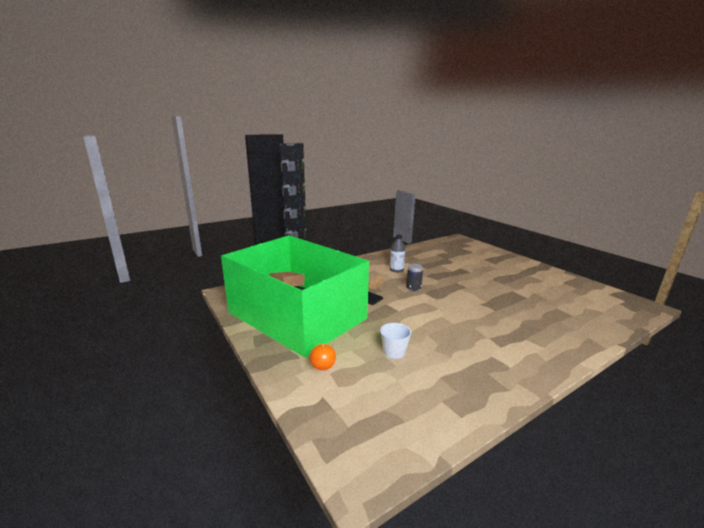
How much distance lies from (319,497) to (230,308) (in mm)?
761

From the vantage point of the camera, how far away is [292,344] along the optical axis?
1099 mm

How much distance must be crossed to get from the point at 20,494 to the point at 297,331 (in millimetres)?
1630

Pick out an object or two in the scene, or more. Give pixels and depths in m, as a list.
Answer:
- bottle [397,255]: 1.634 m
- jar [414,277]: 1.462 m
- cup [394,345]: 1.050 m
- box [289,278]: 1.221 m

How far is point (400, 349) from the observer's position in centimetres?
106.3

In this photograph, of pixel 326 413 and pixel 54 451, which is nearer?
pixel 326 413

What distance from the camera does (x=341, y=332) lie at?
118.7 centimetres

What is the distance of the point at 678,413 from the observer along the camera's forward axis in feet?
6.903

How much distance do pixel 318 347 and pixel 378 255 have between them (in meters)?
0.920

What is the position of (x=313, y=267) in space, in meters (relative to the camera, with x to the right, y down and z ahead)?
(-0.147, 0.012, 1.393)

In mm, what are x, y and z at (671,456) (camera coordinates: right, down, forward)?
(1608, 969, 1835)

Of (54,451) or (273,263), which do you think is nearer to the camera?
(273,263)

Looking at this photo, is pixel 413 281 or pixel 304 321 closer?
pixel 304 321

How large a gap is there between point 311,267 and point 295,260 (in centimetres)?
9.1

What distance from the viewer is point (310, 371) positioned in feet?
3.344

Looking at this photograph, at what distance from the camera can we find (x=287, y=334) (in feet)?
3.617

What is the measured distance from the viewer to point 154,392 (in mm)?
2189

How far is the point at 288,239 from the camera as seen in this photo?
4.719ft
